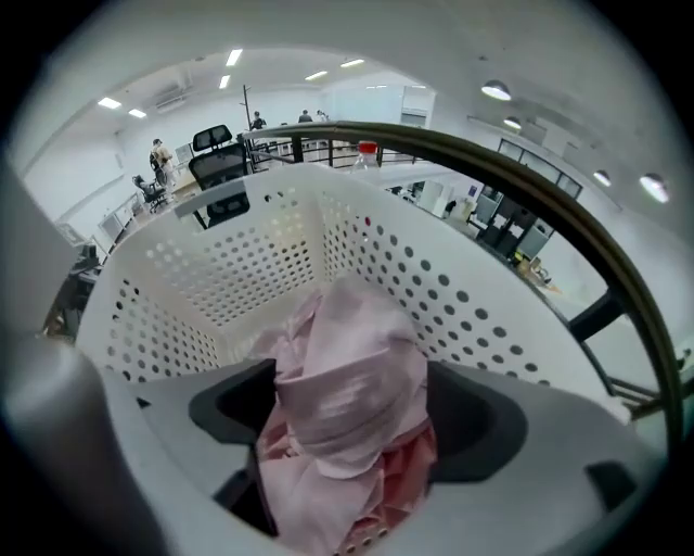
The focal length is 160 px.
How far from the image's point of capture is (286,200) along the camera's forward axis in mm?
185

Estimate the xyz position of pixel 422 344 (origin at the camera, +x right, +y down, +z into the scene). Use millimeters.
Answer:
(73, 63, 147)

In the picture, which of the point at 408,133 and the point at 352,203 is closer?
the point at 352,203

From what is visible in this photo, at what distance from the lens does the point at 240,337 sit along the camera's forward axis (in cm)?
23.2

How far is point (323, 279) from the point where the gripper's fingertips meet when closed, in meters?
0.192

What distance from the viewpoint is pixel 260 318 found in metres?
0.246

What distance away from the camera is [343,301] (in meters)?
0.153

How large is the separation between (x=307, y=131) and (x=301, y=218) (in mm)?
741

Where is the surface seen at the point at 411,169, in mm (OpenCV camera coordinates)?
(1555, -2735, 3432)

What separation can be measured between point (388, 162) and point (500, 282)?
14.544 ft

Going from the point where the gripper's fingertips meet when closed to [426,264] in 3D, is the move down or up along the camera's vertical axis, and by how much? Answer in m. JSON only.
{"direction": "up", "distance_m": 0.065}

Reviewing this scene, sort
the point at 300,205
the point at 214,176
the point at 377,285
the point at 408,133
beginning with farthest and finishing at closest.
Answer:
the point at 214,176, the point at 408,133, the point at 300,205, the point at 377,285

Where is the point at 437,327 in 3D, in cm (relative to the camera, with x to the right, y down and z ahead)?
(7.5, 3.9, 12.5)

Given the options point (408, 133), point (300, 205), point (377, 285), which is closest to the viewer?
point (377, 285)

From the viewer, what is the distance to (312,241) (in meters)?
0.236

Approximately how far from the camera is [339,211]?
176 mm

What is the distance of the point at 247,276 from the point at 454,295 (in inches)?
9.52

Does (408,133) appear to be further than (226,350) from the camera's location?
Yes

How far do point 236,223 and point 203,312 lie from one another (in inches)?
5.60

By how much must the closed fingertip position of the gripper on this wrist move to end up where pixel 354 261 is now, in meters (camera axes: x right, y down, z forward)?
(0.014, -0.076, 0.084)

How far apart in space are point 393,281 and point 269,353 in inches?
6.76

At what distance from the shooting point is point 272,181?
0.536 feet

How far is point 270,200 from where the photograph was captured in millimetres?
174

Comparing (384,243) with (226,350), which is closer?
(384,243)

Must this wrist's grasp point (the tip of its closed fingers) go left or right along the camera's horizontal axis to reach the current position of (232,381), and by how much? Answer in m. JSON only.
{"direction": "left", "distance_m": 0.034}

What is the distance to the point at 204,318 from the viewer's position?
0.194 metres
